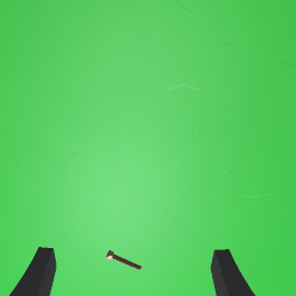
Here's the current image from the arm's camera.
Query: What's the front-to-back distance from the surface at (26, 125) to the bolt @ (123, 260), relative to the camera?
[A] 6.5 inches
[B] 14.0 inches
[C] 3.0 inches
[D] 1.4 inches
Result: D
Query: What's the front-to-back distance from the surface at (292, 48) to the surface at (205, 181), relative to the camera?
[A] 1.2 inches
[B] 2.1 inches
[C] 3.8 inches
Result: A
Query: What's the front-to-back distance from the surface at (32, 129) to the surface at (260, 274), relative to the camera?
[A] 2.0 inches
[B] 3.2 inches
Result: A
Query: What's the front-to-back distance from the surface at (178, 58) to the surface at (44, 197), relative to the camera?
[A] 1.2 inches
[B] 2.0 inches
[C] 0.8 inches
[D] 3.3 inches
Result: A
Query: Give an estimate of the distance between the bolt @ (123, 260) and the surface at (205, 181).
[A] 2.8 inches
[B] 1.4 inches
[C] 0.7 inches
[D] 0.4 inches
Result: A
